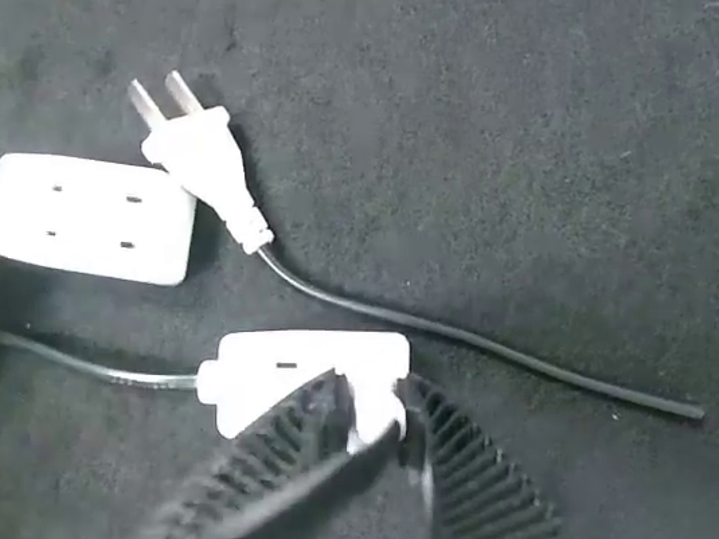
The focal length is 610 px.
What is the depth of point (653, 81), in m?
0.167
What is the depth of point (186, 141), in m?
0.164
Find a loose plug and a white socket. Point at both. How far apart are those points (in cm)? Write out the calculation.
Loose plug: at (202, 140), depth ≈ 16.5 cm
White socket: at (277, 363), depth ≈ 16.1 cm
Offset in the image plane ≈ 6.4 cm
Depth offset = 16.5 − 16.1 = 0.4 cm
Distance = √(offset in the image plane² + depth offset²) = √(6.4² + 0.4²) = 6.4 cm
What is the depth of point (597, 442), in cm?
17.0
